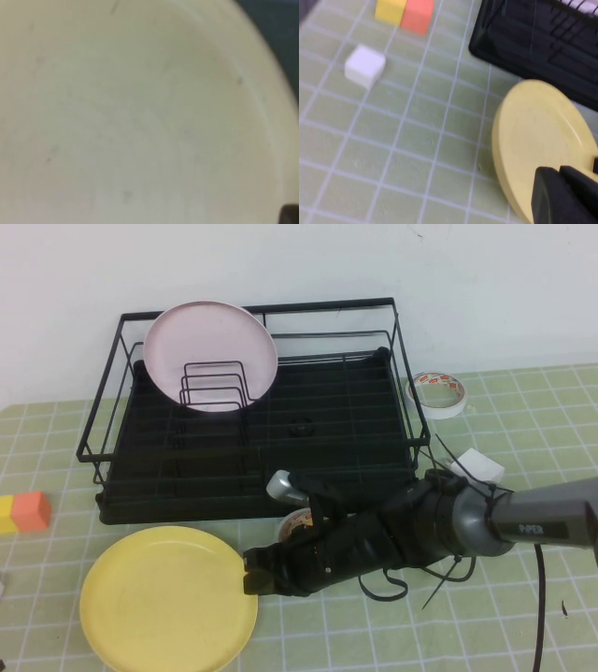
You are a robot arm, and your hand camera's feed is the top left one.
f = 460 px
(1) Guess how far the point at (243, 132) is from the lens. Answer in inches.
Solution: 5.4 inches
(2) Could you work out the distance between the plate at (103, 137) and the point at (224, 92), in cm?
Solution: 4.5 centimeters
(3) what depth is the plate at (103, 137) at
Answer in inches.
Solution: 6.2 inches
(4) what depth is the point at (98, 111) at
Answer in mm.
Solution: 159 millimeters
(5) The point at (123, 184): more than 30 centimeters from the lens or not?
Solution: No
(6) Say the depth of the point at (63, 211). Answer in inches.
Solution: 6.6 inches
